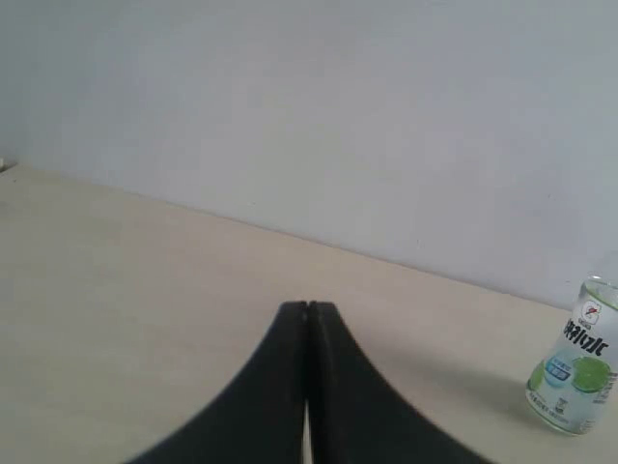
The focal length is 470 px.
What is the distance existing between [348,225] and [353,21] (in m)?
0.28

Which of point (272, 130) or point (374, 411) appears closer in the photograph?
point (374, 411)

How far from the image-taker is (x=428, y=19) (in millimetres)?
591

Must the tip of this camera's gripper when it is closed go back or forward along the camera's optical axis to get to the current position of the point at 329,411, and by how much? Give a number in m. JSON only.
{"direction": "back", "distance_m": 0.048}

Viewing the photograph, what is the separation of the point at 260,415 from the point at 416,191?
641 mm

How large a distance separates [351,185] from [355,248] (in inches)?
4.12

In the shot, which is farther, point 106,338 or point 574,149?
point 574,149

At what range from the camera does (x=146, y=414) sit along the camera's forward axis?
36.1 cm

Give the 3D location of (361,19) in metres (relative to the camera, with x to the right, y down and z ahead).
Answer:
(0.068, -0.238, 0.596)

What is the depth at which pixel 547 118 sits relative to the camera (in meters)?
0.63

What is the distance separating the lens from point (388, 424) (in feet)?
0.22

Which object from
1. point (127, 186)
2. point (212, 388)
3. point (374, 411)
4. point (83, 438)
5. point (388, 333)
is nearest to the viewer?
point (374, 411)

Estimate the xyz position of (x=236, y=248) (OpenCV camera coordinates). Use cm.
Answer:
(-9.5, 5.1, 63.0)

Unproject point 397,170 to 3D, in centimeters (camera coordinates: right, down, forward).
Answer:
(12.8, -5.7, 67.5)

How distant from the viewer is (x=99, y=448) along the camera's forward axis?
0.33 metres

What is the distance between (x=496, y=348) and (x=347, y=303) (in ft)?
0.62

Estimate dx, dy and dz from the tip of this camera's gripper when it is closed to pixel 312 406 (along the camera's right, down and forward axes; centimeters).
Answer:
(-0.1, 0.9, -1.9)

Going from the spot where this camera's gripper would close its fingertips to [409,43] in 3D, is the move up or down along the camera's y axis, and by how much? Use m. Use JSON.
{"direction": "up", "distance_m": 0.242}

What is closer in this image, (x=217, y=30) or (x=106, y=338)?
(x=106, y=338)

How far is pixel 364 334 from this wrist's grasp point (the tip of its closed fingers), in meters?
0.43

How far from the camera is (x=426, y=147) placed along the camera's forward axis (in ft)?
2.16

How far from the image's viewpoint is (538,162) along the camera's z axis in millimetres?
660

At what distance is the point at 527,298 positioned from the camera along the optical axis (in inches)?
29.22

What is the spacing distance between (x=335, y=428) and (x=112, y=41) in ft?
2.20

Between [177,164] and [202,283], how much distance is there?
0.23 meters

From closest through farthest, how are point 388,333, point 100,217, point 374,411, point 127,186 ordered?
point 374,411 → point 388,333 → point 100,217 → point 127,186

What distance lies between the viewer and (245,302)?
1.725 ft
